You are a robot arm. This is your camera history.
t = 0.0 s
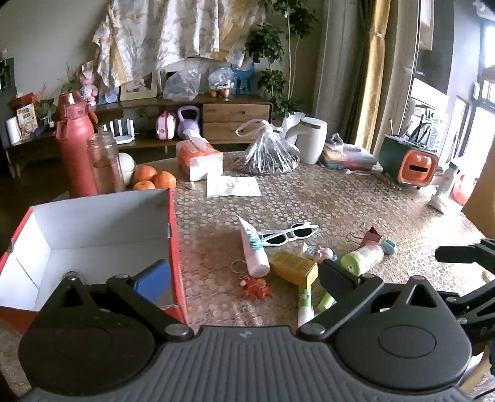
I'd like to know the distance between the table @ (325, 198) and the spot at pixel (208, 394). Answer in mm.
About 569 mm, straight-line.
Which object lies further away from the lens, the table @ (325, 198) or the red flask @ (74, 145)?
The table is the more distant one.
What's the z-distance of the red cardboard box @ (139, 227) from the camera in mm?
371 mm, roughly.
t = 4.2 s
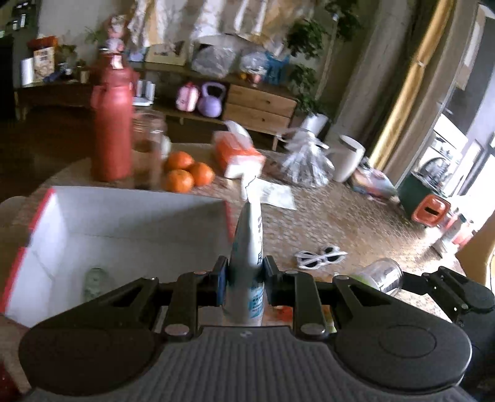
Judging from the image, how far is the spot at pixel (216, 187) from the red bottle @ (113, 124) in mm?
About 268 mm apart.
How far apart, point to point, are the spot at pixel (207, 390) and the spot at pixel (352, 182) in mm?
I'd say 771 mm.
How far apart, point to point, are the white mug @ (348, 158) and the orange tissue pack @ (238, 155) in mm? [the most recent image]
Straight line: 357 mm.
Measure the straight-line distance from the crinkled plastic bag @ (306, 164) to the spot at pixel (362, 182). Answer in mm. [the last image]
Straight line: 233 mm.
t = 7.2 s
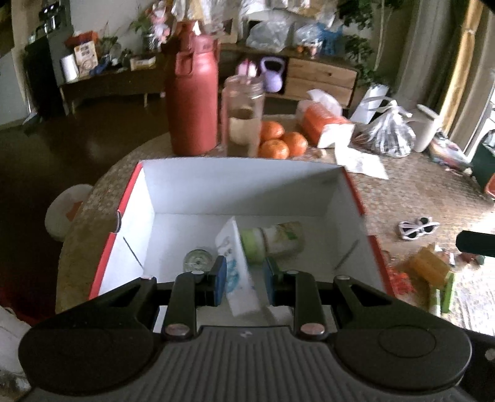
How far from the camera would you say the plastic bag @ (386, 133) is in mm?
I'd estimate 508 mm.
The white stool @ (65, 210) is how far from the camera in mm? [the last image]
I'd estimate 720 mm.
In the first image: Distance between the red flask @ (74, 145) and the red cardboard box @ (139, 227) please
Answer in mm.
~245 mm
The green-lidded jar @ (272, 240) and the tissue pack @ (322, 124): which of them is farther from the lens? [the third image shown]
It's the tissue pack.
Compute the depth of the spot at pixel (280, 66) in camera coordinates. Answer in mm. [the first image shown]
It's roughly 1608 mm from the lens.
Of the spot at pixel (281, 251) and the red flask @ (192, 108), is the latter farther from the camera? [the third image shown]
yes
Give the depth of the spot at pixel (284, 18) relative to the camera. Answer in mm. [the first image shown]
It's 1339 mm away.
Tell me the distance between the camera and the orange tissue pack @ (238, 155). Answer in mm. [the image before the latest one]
Roughly 530 mm.
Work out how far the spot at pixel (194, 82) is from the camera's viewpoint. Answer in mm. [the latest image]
339 mm or so.
